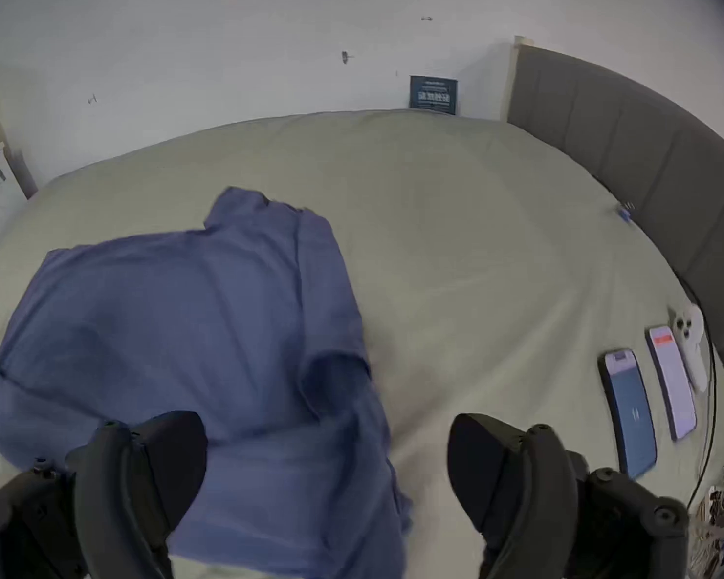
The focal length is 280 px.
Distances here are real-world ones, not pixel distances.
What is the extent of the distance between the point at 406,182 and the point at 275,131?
435 millimetres

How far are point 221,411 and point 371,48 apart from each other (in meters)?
1.011

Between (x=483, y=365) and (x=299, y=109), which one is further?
(x=299, y=109)

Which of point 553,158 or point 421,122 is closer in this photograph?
point 553,158

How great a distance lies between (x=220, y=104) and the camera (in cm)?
72.3

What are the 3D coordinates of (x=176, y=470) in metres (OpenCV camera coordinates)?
(-0.054, 0.055, 0.059)

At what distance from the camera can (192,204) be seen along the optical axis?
397mm

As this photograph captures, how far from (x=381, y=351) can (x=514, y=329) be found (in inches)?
5.65

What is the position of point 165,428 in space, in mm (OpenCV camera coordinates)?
(-56, 41, 60)

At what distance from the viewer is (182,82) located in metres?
0.626

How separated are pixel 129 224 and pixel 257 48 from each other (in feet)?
2.296

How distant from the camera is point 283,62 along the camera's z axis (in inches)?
26.28

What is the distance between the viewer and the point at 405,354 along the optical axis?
24.6 cm

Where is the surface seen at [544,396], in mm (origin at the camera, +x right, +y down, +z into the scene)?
(177, 100, 219)

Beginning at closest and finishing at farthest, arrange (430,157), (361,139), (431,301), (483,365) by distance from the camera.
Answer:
(483,365), (431,301), (430,157), (361,139)

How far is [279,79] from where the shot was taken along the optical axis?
70.9 cm

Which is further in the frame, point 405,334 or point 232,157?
point 232,157

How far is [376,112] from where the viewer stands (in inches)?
29.55

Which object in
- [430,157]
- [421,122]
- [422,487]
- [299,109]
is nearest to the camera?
[422,487]

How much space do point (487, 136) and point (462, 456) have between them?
77.4 cm

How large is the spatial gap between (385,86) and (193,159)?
66.3cm

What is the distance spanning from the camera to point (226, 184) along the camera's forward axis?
0.438 meters

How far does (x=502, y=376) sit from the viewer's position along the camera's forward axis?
232 millimetres
